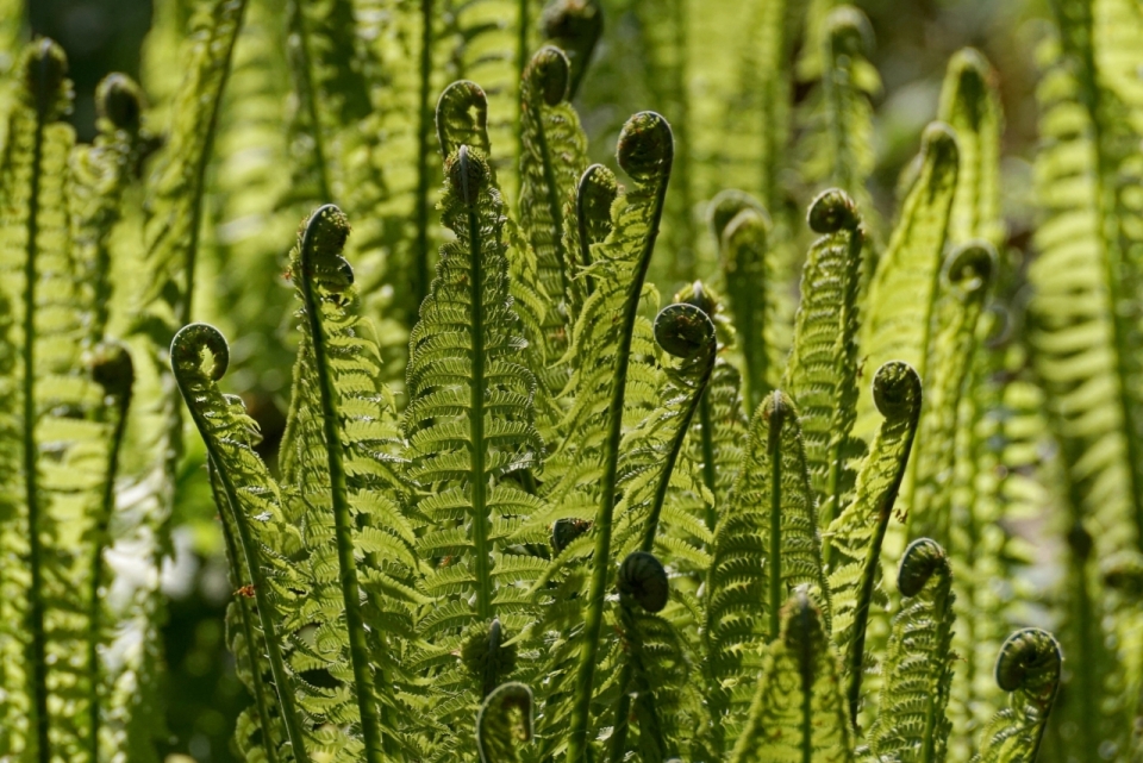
Please tell me the depth of the coiled fiddlehead @ (x=873, y=518) as seen from the camera.
Answer: ~0.905 m
i need the depth for the fiddlehead tip @ (x=326, y=249)
Answer: ~0.830 m
Please report the distance between the lens and the spiral curl @ (x=462, y=117).
Answer: ~0.881 m
Which is closest to the camera between the unfurling fern frond @ (x=828, y=354) and the point at (x=22, y=317)?
Answer: the unfurling fern frond @ (x=828, y=354)
Measure the straight-line distance from the fern stem @ (x=342, y=505) to the coiled fiddlehead @ (x=873, y=518).
Answer: ~0.258 m
depth from camera for the fern stem @ (x=342, y=505)
Answer: ~0.862 m
